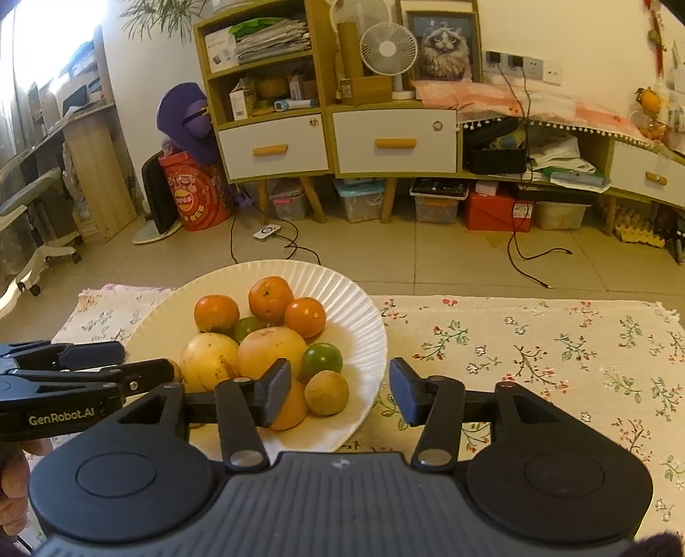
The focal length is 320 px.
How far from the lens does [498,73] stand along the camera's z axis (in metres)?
0.83

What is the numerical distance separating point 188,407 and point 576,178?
1078 millimetres

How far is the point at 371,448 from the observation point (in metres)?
0.18

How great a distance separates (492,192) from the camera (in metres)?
0.90

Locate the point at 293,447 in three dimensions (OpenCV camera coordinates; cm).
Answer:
(-2.7, 8.9, 16.5)

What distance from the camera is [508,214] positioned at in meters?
0.91

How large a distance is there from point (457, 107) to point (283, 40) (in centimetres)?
53.5

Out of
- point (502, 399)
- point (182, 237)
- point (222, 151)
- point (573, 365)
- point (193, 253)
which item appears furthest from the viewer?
point (182, 237)

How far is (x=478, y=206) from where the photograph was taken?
3.040ft

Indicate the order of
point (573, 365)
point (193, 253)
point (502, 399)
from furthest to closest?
point (193, 253) → point (573, 365) → point (502, 399)

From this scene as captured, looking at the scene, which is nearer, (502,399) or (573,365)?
(502,399)

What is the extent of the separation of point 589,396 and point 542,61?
121.4 centimetres

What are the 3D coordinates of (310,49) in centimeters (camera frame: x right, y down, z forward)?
(-8.3, -69.4, 71.9)

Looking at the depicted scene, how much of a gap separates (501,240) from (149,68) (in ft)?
5.41

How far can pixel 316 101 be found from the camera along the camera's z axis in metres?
0.85

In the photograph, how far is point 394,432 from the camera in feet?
0.63

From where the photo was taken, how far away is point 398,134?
84.0cm

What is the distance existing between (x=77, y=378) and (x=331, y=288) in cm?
19.9

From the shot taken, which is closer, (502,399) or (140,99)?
(502,399)

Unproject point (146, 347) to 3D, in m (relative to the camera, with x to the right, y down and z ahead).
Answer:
(-0.164, 0.048, 0.232)

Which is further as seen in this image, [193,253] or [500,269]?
[193,253]

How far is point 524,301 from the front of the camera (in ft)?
0.88

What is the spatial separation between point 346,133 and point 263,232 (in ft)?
1.48
